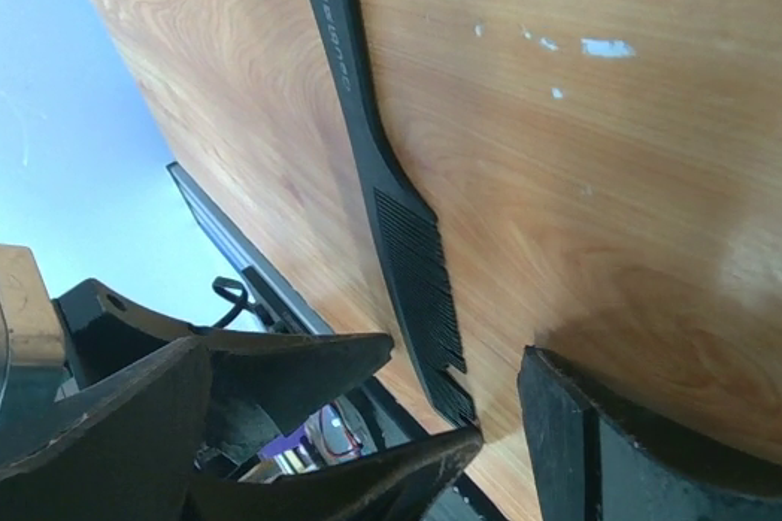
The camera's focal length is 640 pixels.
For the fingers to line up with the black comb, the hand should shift 0.9 cm right.
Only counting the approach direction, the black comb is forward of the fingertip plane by 4.2 cm.
